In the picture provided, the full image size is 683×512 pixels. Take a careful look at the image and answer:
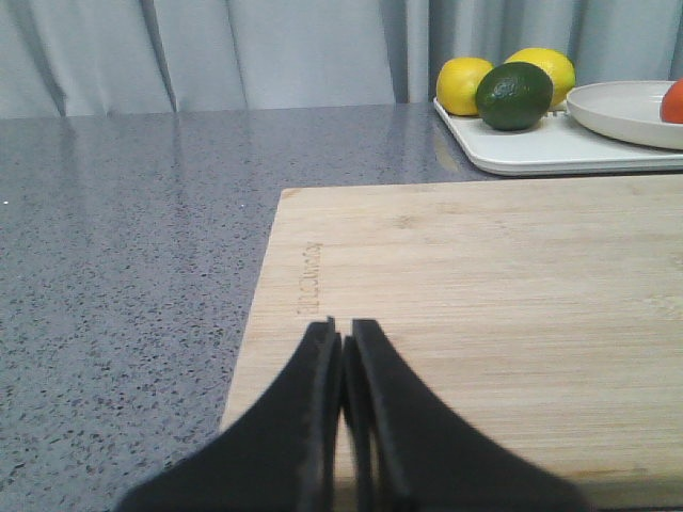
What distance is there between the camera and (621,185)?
355mm

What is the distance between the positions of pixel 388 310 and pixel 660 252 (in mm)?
150

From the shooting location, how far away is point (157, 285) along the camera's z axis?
0.955ft

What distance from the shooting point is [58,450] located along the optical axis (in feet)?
0.625

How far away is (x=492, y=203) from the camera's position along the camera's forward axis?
1.105 feet

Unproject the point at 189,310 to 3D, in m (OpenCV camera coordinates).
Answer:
(-0.078, 0.040, 0.267)

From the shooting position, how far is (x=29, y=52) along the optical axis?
2.044 feet

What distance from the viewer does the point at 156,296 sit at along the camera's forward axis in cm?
28.1

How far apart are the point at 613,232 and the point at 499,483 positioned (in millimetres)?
271

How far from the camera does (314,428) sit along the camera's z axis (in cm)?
7.4

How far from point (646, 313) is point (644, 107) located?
44.1 centimetres

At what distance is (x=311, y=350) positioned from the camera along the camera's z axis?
10.6cm

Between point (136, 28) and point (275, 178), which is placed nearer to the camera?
point (275, 178)

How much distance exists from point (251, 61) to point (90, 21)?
0.185m

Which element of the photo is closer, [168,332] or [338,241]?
[168,332]

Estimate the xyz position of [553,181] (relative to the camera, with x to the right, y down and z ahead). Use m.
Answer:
(0.147, -0.035, 0.366)

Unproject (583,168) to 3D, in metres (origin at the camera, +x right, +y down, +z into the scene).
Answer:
(0.188, -0.050, 0.410)

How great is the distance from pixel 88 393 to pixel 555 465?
0.178 m

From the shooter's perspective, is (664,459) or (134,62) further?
(134,62)

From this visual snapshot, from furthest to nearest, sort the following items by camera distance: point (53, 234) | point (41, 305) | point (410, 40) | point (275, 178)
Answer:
1. point (410, 40)
2. point (275, 178)
3. point (53, 234)
4. point (41, 305)

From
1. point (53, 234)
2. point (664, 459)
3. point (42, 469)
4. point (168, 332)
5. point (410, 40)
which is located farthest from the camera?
point (410, 40)

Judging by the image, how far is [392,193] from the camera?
0.357m

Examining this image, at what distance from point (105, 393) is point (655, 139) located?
1.466ft
